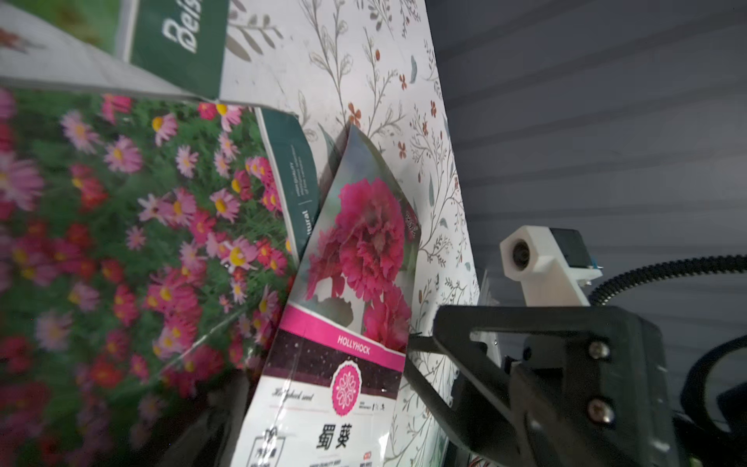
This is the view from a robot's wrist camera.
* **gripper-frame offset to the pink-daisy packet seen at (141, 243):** 6.7 centimetres left, 5.2 centimetres up, 0.3 centimetres forward
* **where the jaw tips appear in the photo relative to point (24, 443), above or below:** above
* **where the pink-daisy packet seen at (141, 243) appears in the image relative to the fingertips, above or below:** above
